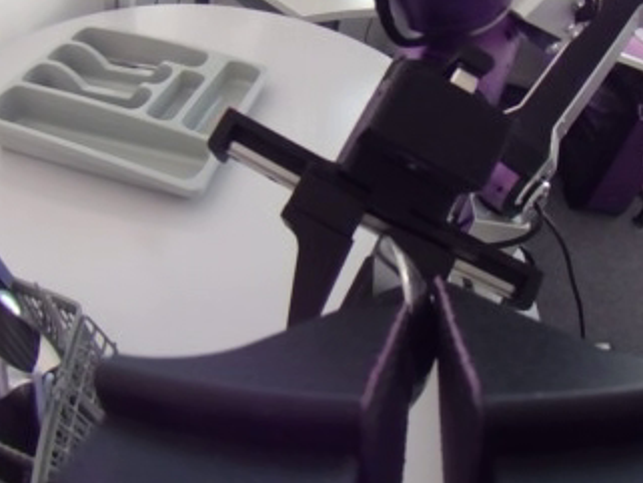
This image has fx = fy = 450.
**Question:** Depth reading at point <233, 53>? Round it.
**Answer:** I'd estimate 74 centimeters.

**Question:** What is the Euclidean distance between point <215, 147> and point <137, 103>? Round it.
**Answer:** Roughly 46 centimeters.

**Question:** Which one is farther, camera-wise: point <137, 103> or point <553, 309>?
**Answer:** Point <553, 309> is deeper.

**Question:** Estimate the distance between the camera and point <295, 205>. Round it.
**Answer:** It's about 18 centimeters away.

**Question:** distance from camera to point <215, 147>? Round it.
**Answer:** Depth: 19 centimeters.

**Question:** Work out how far point <389, 1> is from point <233, 53>. Round it.
**Answer:** My estimate is 64 centimeters.

